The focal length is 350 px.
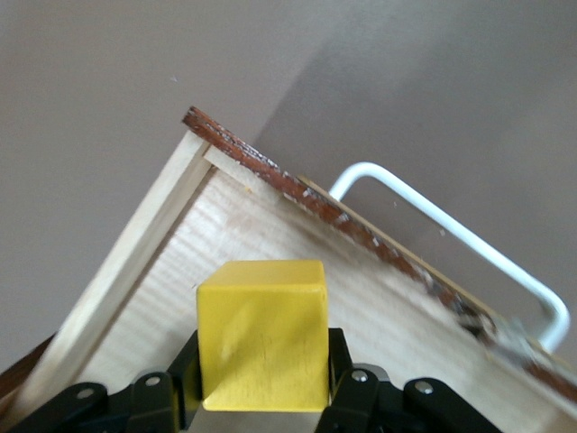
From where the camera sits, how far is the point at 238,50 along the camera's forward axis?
30.6 centimetres

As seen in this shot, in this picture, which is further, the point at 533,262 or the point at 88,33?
the point at 533,262

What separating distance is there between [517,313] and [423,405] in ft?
1.029

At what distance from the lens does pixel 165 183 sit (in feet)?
0.576

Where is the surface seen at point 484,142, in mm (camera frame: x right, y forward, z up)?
(175, 313, 68)

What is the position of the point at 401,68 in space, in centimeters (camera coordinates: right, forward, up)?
(9.7, 30.3, 13.1)

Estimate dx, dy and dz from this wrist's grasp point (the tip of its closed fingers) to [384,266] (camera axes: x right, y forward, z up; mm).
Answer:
(56, 6, 36)

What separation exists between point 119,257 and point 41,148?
23.1 cm

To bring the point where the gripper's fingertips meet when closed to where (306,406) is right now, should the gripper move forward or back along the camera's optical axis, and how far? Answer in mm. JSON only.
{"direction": "back", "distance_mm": 38}

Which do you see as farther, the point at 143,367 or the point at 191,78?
the point at 191,78

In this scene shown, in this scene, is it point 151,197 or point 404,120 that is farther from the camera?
point 404,120

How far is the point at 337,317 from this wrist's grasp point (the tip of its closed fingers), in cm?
8.5

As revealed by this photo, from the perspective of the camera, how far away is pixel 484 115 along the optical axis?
30.8 centimetres

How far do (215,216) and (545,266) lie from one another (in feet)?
1.041

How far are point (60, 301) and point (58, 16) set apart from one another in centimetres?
27.7

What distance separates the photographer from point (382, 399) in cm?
10.9

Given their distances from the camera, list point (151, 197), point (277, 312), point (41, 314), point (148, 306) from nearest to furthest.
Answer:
1. point (277, 312)
2. point (151, 197)
3. point (148, 306)
4. point (41, 314)

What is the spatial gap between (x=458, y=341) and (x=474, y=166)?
0.163 meters

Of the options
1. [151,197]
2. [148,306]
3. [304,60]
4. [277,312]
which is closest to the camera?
[277,312]

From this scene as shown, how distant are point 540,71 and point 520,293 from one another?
0.206 metres

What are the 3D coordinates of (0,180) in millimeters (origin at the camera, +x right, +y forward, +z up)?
(-287, 342, 37)

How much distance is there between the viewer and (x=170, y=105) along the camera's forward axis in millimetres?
319

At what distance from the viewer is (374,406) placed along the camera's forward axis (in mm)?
99

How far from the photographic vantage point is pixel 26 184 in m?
0.341

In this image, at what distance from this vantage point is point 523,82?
0.301 meters

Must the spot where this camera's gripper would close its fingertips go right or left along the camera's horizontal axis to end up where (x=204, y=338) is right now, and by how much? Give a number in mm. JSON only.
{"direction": "left", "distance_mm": 21}

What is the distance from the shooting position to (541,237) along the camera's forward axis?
329mm
